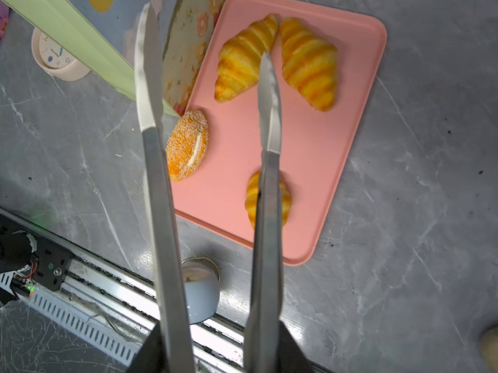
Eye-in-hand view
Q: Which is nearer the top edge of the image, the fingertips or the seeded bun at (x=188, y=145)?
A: The seeded bun at (x=188, y=145) is nearer the top of the image than the fingertips.
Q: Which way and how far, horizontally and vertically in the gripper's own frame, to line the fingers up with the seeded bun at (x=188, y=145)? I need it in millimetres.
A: The sideways and vertical offset from the gripper's axis to the seeded bun at (x=188, y=145) is 40 mm left and 36 mm down.
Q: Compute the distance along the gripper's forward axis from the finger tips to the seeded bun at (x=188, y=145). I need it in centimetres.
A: 31.8 cm forward.
